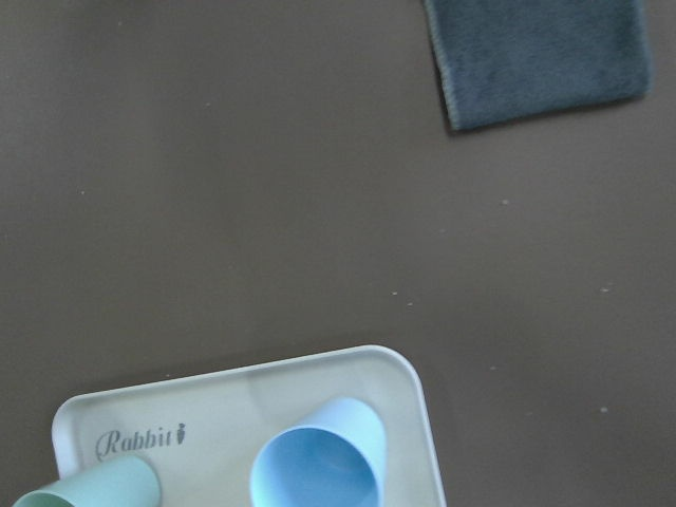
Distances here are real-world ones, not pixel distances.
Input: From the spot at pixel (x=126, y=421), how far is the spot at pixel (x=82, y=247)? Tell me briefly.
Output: I'd say 14.7 cm.
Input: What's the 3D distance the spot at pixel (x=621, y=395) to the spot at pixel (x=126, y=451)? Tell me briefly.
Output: Somewhere around 37.1 cm.
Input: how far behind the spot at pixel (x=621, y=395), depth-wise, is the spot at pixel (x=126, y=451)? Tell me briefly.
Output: by 8.7 cm
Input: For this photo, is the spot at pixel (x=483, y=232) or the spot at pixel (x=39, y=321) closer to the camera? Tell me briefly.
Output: It looks like the spot at pixel (x=483, y=232) is nearer.
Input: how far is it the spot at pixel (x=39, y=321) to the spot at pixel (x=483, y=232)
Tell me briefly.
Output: Close to 37.0 cm.
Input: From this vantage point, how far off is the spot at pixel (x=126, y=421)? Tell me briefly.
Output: It's roughly 39.6 cm from the lens.
